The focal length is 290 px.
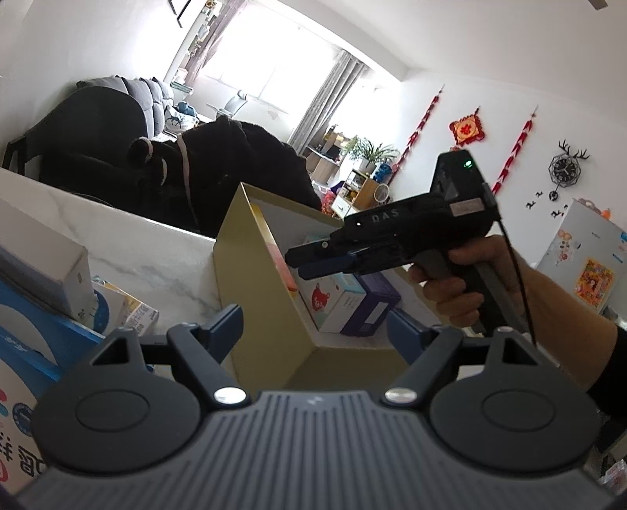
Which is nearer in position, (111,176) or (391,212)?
(391,212)

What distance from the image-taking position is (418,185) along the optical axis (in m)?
3.119

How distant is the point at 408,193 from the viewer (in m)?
3.227

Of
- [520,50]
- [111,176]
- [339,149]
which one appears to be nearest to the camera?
[111,176]

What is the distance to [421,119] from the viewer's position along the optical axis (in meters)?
3.302

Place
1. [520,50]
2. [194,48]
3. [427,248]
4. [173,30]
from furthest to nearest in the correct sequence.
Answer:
1. [194,48]
2. [173,30]
3. [520,50]
4. [427,248]

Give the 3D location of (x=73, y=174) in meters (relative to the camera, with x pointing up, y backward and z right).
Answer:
(0.252, -0.781, -0.899)

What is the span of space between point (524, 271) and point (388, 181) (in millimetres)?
3505

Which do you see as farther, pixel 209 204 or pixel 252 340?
pixel 209 204

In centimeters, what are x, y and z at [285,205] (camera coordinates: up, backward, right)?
(5.6, -43.8, -4.6)

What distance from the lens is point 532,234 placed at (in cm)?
190.7

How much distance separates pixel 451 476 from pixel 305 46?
5109 mm

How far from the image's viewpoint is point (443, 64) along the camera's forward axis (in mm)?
2903

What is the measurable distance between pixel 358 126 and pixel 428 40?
1946mm

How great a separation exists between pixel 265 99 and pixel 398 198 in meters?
2.692

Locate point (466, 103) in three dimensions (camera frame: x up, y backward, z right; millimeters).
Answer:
(1601, -2752, 1733)

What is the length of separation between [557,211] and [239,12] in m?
4.791

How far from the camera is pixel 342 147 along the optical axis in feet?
14.318

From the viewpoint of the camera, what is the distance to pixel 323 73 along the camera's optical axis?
14.195 feet

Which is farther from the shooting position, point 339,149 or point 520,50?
point 339,149

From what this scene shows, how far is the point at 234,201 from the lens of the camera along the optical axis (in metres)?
0.388

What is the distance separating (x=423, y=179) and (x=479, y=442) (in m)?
3.363

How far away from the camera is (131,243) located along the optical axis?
330mm
